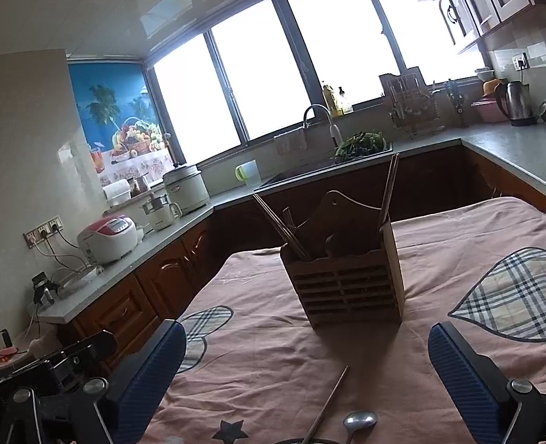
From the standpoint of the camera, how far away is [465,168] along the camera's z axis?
3.871ft

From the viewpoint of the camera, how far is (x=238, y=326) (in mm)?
515

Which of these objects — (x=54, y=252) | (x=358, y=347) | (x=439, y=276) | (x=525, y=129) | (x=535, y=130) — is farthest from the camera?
(x=54, y=252)

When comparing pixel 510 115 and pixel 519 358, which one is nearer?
pixel 519 358

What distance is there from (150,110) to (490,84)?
259.8cm

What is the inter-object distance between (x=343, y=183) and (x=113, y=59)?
218.6cm

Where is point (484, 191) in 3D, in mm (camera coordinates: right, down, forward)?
(826, -130, 967)

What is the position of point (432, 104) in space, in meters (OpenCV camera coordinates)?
(0.898, -0.693, 1.462)

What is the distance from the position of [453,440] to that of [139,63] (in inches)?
120.48

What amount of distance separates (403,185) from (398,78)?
69.2 cm

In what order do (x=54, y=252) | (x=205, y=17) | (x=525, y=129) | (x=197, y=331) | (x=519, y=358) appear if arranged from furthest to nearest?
(x=205, y=17) → (x=54, y=252) → (x=525, y=129) → (x=197, y=331) → (x=519, y=358)

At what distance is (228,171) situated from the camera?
233.0 cm

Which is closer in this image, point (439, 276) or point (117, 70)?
point (439, 276)

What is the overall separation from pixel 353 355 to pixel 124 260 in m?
1.236

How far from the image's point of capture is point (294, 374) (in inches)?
13.85

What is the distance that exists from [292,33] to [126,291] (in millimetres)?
2008

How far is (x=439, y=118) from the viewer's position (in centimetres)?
148.7

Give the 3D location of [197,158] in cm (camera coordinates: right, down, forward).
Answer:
(-67.6, -56.8, 259.4)

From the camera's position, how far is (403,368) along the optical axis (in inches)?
11.34

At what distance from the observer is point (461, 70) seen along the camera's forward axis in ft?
5.141

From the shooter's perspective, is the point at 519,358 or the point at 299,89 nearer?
the point at 519,358

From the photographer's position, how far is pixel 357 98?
76.39 inches

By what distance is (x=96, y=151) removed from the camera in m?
1.829
